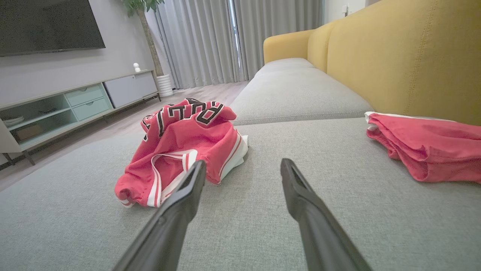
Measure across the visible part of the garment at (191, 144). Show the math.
Real span ≈ 18.2 cm
Edges: (125, 169), (235, 129)
Span in the image = √((235 − 125)² + (169 − 129)²) = 117 px
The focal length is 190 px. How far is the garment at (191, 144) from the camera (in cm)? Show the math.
Distance from the camera = focal length × real span ÷ span in the image = 190 × 18.2 ÷ 117 = 29.6 cm
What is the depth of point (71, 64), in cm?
201.2
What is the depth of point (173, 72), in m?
3.882
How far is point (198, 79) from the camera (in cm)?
385.0
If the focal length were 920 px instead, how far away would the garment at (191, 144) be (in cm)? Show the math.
Distance from the camera = focal length × real span ÷ span in the image = 920 × 18.2 ÷ 117 = 143.1 cm
